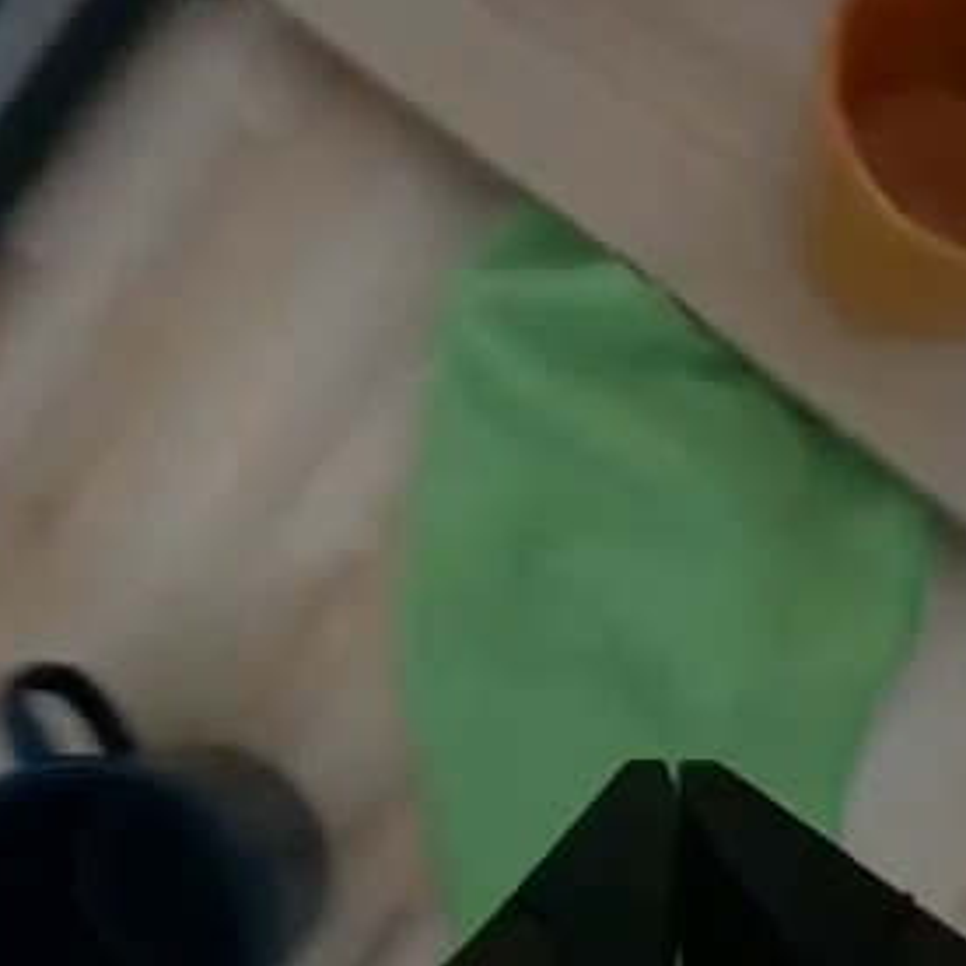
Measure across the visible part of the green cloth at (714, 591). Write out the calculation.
Real size ≈ 16.4 cm
Edges: (411, 562), (919, 612)
Size in the image = √((919 − 411)² + (612 − 562)²) = 510 px
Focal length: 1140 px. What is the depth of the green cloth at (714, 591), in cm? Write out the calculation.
Depth = focal length × real size ÷ size in the image = 1140 × 16.4 ÷ 510 = 36.7 cm
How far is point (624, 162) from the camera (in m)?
0.335
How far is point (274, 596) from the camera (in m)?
0.385
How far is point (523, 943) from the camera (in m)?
0.070
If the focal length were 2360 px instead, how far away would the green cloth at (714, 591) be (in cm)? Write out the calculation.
Depth = focal length × real size ÷ size in the image = 2360 × 16.4 ÷ 510 = 75.9 cm
